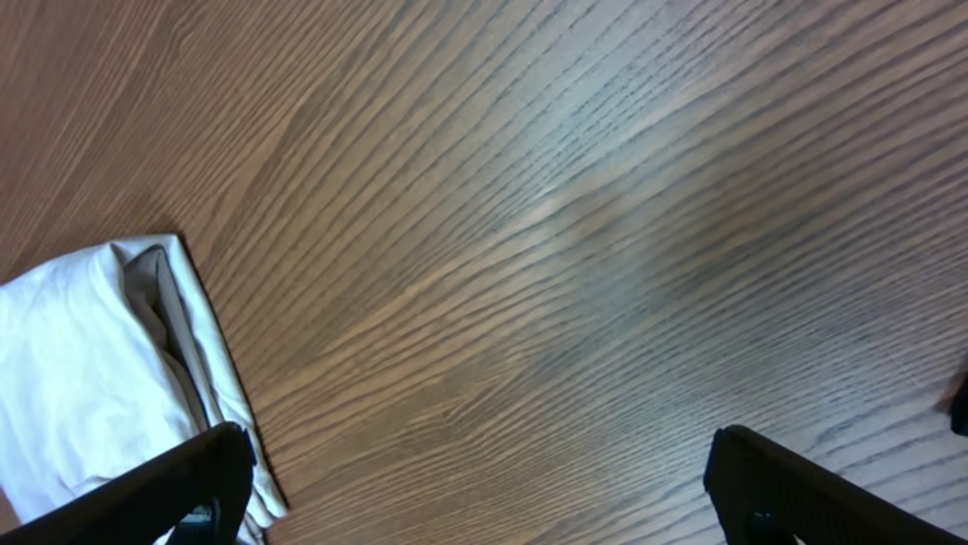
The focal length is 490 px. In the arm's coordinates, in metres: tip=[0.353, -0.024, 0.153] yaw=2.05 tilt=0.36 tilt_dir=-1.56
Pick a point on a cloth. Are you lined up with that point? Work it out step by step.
Cloth: pixel (118, 383)
Going straight down, the gripper lands at: (585, 258)
Gap right in the picture ≈ -0.319 m
Gap up in the picture ≈ -0.114 m
Picture right, in the arm's axes = (cos(yaw), sin(yaw)) = (cos(2.05), sin(2.05)) = (-0.461, 0.887)
Picture up, in the arm's axes = (-sin(yaw), cos(yaw)) = (-0.887, -0.461)
Move = gap right × picture right + gap up × picture up = -0.319 × (-0.461, 0.887) + (-0.114) × (-0.887, -0.461) = (0.248, -0.230) m
New position = tip + move = (0.353, -0.024) + (0.248, -0.230) = (0.601, -0.254) m
Distance to move = √(0.248² + (-0.230)²) = 0.338 m
Lined up (within 0.02 m)? 0.338 ≥ 0.02, so no
